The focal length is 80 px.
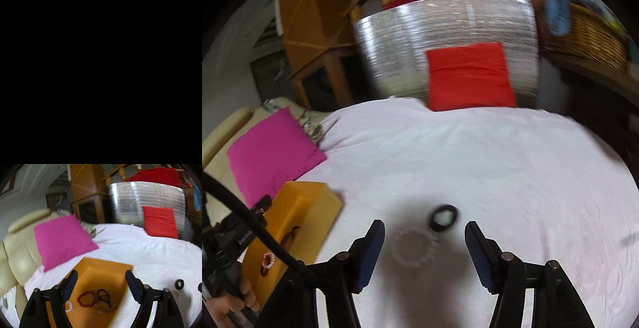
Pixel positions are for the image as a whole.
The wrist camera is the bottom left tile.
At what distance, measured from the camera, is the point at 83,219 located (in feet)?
3.186

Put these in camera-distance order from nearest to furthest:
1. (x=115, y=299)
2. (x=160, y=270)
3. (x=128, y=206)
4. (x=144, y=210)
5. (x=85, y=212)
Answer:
(x=115, y=299), (x=160, y=270), (x=144, y=210), (x=128, y=206), (x=85, y=212)

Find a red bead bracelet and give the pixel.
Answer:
[86,299]

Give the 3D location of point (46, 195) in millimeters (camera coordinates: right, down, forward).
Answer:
(-2945, -2992, 2608)

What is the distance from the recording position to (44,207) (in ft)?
9.059

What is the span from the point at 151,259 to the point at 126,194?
84.1cm

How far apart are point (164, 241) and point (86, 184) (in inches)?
39.40

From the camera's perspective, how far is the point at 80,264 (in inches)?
11.74

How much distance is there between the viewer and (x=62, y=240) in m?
0.424

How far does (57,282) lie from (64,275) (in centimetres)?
5.0

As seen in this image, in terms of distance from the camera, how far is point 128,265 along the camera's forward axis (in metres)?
0.226

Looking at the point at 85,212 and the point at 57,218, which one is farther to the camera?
the point at 85,212

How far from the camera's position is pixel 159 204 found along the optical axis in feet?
1.929

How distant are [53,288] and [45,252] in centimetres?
40.6

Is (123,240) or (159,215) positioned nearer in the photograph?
(123,240)

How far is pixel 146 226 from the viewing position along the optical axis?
65.7 cm

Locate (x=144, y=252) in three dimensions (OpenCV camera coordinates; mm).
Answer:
(234, 9, 375)

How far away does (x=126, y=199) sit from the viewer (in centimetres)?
76.6
